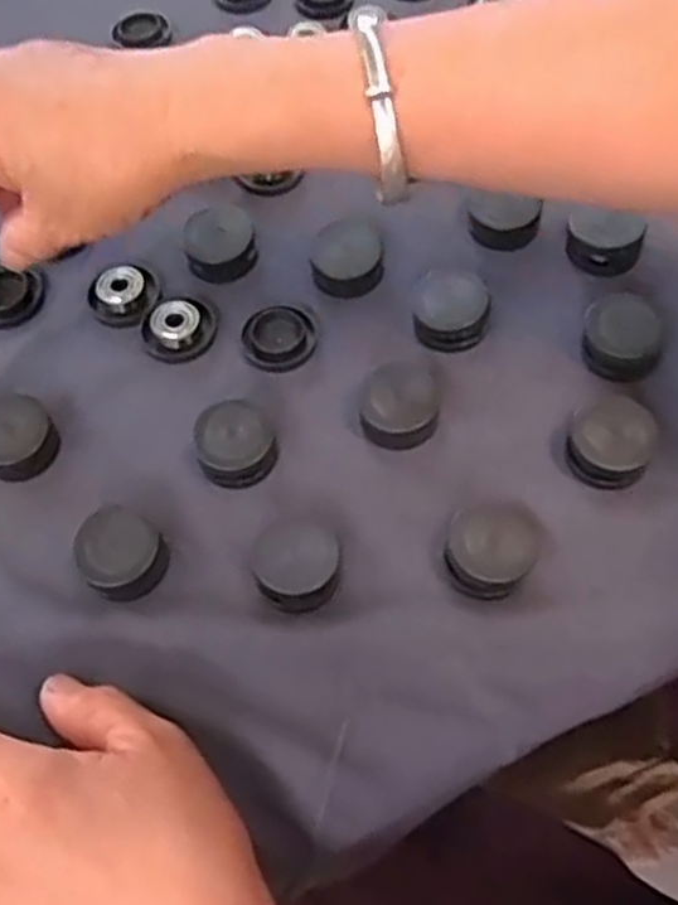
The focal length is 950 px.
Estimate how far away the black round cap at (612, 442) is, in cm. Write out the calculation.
Edges: (565, 442), (657, 442)
True span ≈ 3.6 cm
Apparent span = 657 - 565 = 92 px
Distance from the camera = focal length * true span / apparent span = 950 * 3.6 / 92 = 37.2 cm
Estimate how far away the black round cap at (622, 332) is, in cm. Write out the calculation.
Edges: (622, 292), (622, 382)
True span ≈ 3.9 cm
Apparent span = 382 - 292 = 90 px
Distance from the camera = focal length * true span / apparent span = 950 * 3.9 / 90 = 41.2 cm
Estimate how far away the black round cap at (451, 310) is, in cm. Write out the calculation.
Edges: (451, 269), (451, 352)
True span ≈ 3.7 cm
Apparent span = 352 - 269 = 83 px
Distance from the camera = focal length * true span / apparent span = 950 * 3.7 / 83 = 42.3 cm
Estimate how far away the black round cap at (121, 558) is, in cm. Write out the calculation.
Edges: (119, 505), (119, 601)
True span ≈ 3.7 cm
Apparent span = 601 - 505 = 96 px
Distance from the camera = focal length * true span / apparent span = 950 * 3.7 / 96 = 36.6 cm
